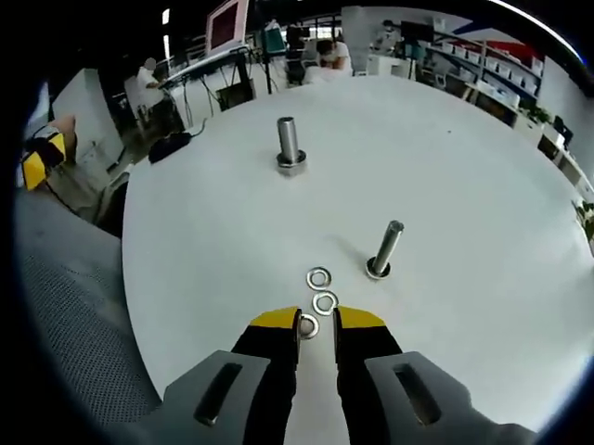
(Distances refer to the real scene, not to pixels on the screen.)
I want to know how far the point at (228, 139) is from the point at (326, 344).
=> 13.7 inches.
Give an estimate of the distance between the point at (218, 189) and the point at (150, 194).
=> 6.0 inches.
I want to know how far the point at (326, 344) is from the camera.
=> 4.5 inches.
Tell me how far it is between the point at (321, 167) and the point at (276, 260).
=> 5.2 inches.
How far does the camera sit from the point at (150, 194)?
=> 9.6 inches.
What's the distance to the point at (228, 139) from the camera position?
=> 12.4 inches.
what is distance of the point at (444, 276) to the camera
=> 5.3 inches.
